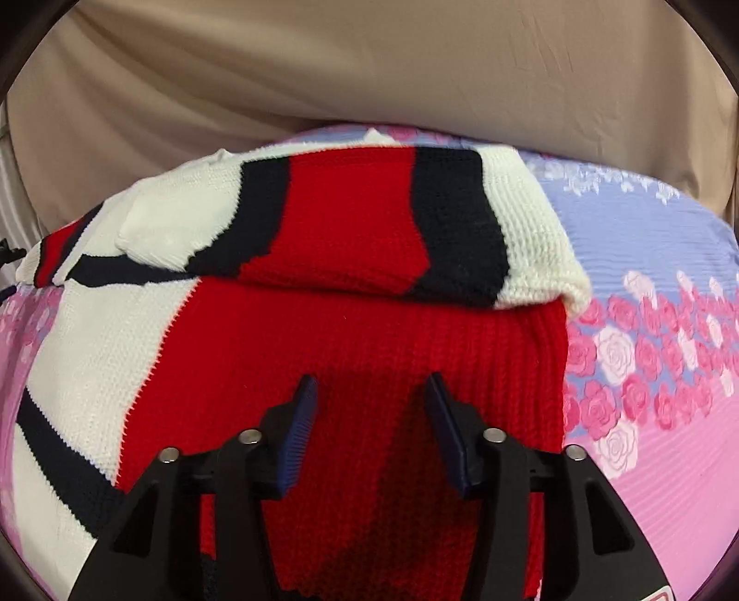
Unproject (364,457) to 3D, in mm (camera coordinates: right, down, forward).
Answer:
(-2, 61, 108)

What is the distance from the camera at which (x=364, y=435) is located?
11.5cm

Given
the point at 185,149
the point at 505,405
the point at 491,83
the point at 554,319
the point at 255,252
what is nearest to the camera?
the point at 505,405

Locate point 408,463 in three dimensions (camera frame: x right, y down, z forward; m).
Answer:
(0.016, 0.062, 0.105)

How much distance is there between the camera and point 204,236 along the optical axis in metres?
0.21

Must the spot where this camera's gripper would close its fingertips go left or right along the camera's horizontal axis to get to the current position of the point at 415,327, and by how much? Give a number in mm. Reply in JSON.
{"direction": "right", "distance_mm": 22}

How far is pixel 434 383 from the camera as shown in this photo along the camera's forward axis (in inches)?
4.32

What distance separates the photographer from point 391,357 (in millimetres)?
135

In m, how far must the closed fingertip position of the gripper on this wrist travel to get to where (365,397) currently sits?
0.006

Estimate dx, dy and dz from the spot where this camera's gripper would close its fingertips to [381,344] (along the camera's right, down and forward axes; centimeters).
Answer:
(0.5, -2.1, 1.1)

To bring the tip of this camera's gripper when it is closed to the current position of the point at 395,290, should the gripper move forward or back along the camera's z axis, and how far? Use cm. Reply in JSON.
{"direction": "forward", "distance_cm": 2.4}

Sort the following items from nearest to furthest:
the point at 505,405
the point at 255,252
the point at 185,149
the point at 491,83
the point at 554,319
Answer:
the point at 505,405 → the point at 554,319 → the point at 255,252 → the point at 491,83 → the point at 185,149

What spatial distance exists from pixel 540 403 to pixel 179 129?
54.3 cm

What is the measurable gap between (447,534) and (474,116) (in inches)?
14.57

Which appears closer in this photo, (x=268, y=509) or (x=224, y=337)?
(x=268, y=509)

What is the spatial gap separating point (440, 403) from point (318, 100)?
1.138 feet

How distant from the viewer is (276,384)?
13.2cm

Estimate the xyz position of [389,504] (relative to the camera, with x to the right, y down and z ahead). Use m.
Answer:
(0.008, 0.076, 0.096)

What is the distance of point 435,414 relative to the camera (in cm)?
10.2

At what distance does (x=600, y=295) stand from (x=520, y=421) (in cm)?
12.5

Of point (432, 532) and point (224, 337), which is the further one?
point (224, 337)

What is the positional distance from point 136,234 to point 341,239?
249 millimetres

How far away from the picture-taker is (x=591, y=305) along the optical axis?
153mm

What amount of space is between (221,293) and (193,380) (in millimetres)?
63

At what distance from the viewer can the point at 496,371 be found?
4.88 inches

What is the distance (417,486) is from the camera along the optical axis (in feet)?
0.32

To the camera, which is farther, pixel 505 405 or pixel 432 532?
pixel 505 405
